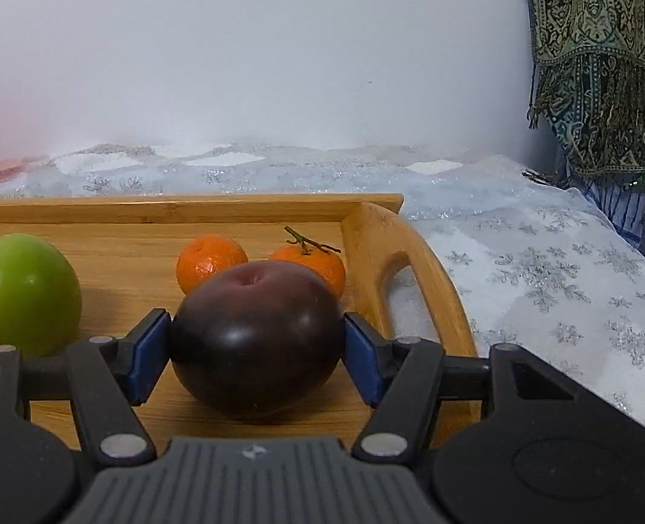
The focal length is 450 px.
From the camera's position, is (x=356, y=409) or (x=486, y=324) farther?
(x=486, y=324)

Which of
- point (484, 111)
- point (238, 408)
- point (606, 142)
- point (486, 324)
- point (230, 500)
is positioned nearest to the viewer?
point (230, 500)

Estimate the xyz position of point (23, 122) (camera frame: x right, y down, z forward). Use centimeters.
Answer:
(-43.3, -19.7, 52.0)

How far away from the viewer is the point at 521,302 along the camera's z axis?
0.801ft

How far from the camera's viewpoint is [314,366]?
12.6 centimetres

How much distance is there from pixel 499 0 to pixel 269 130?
1.202 ft

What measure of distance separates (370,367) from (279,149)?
1.511 ft

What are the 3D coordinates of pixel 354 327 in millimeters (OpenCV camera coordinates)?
(10, 19, 129)

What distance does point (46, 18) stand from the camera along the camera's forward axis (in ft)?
1.47

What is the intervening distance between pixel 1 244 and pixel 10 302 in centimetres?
2.9

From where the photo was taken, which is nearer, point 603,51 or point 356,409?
point 356,409

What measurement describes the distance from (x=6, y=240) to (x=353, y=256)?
18.4 cm

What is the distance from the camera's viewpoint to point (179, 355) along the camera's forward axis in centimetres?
12.5

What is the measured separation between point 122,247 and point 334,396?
0.17 m

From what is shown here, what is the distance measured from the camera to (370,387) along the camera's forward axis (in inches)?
4.30

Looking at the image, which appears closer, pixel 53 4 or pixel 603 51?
pixel 603 51

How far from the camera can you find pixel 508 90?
0.55 m

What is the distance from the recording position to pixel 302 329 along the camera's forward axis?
4.88 inches

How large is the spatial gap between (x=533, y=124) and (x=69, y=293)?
0.54m

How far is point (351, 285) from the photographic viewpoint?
23.7 cm

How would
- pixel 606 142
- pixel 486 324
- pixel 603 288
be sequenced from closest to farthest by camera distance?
1. pixel 486 324
2. pixel 603 288
3. pixel 606 142

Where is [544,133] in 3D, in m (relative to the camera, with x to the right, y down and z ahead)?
(0.338, -0.179, 0.588)

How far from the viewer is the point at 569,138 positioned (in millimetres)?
414
